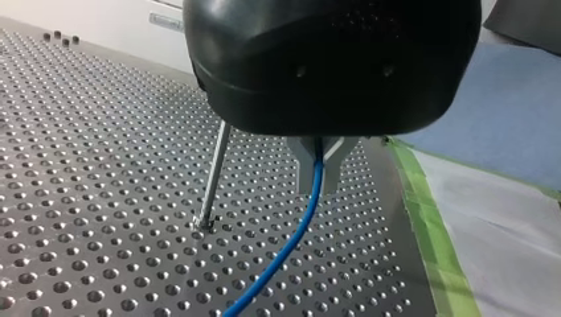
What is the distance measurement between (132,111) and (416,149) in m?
0.455

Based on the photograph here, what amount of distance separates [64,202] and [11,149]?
8.3cm

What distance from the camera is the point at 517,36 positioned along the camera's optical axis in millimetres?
1108

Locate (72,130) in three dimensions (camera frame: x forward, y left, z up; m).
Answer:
(0.400, 0.211, 0.041)

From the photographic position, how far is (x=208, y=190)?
0.313 meters

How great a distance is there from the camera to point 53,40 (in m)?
0.622

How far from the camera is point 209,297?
0.263 m

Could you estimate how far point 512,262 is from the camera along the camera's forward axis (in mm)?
442

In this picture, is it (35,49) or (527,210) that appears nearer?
(35,49)

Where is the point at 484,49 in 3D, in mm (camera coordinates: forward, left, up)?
(1047, -518, 315)

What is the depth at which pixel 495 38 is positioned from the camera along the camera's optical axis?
119.6 cm

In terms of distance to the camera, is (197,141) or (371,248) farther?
(197,141)

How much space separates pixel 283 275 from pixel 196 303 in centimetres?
7.2

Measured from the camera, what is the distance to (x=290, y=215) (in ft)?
1.232

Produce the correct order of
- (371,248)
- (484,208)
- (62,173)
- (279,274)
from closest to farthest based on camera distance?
(279,274) → (62,173) → (371,248) → (484,208)

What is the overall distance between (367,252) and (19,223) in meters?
0.269

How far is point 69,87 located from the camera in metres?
0.488

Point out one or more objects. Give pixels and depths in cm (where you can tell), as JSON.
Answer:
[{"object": "blue cable", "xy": [291, 241]}, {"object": "thin post", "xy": [216, 175], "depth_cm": 30.7}]
